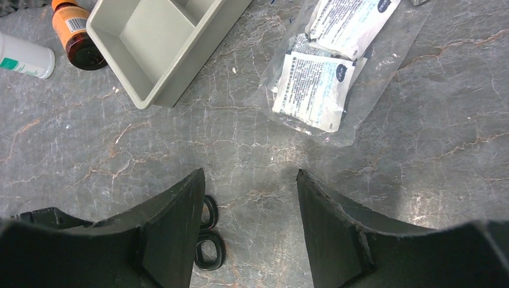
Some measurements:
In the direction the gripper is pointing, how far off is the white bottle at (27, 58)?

Around 22.8 centimeters

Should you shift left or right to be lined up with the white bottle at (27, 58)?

Left

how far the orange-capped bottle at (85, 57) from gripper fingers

Around 26.1 centimeters

